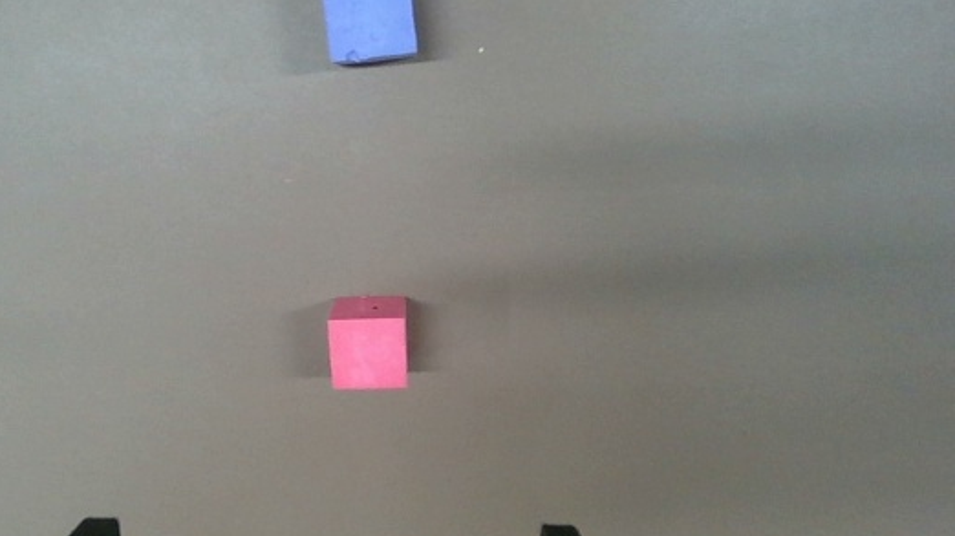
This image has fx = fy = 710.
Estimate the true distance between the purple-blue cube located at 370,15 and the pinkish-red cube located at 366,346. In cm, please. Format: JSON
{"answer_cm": 24.4}
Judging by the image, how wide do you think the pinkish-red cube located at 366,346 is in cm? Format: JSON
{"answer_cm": 6.3}
